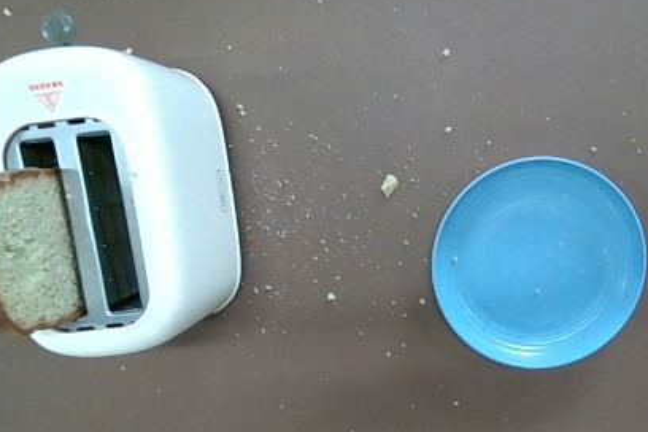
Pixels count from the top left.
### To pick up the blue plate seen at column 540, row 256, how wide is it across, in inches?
7.7 inches

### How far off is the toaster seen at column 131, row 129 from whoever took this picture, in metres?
0.420 metres

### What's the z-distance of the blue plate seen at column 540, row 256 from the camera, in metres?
0.580 metres

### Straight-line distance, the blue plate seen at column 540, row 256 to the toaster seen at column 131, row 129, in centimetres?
36.5 centimetres

